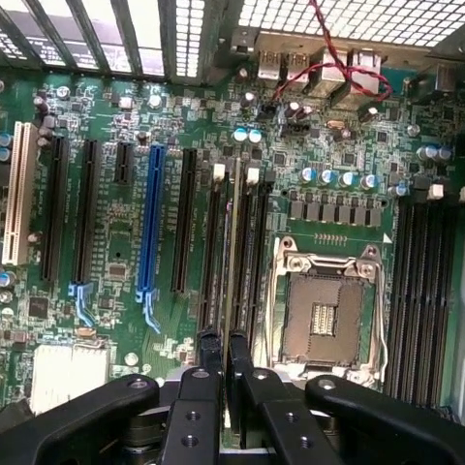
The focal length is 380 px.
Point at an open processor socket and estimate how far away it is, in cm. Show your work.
Position in the image: (327, 310)
Opposite edges: (267, 306), (383, 317)
Apparent size = sqrt((383 - 267)^2 + (317 - 306)^2) = 117 px
True size: about 7.6 cm
Distance = focal length * true size / apparent size = 380 * 7.6 / 117 = 24.7 cm
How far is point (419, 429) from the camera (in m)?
0.081
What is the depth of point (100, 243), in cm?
24.4
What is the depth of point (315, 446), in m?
0.074
